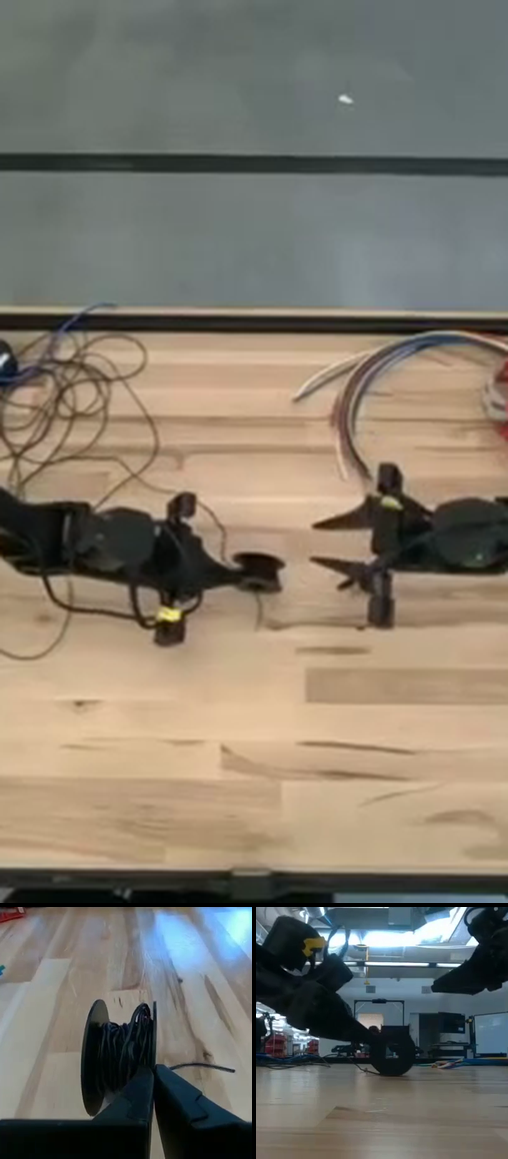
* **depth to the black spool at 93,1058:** 0.124 m.
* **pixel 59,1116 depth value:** 0.146 m.
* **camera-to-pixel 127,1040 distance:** 0.125 m.
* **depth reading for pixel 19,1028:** 0.207 m.
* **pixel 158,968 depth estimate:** 0.269 m.
